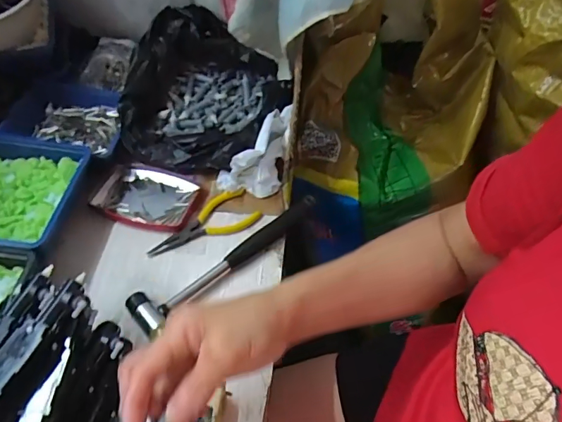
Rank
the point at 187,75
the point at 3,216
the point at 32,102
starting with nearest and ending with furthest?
1. the point at 3,216
2. the point at 32,102
3. the point at 187,75

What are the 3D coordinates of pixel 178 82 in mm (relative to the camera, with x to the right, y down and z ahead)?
(-147, -183, 600)

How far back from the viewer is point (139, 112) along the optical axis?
0.537 meters

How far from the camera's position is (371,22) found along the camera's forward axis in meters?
0.653

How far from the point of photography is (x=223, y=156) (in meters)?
0.499

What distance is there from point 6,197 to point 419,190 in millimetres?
525

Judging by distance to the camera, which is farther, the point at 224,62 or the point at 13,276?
the point at 224,62

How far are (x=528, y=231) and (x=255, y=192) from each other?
299 mm

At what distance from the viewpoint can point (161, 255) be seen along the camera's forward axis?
45.3cm

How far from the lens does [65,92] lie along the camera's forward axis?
1.814 feet

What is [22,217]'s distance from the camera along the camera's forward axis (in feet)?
1.458

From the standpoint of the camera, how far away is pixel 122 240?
1.523 feet

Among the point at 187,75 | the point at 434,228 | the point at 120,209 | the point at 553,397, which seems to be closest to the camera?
the point at 553,397

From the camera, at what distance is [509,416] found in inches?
9.46

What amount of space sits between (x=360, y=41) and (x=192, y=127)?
0.931ft

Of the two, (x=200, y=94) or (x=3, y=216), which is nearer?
(x=3, y=216)

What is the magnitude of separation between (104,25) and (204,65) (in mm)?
199

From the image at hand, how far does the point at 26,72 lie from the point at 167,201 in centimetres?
24.2

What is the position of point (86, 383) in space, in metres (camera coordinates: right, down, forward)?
(-0.151, 0.133, 0.323)

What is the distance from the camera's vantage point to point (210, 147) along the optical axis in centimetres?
50.8

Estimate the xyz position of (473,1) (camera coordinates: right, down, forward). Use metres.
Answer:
(0.271, -0.296, 0.619)

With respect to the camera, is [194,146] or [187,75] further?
[187,75]

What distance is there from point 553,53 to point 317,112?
0.288m
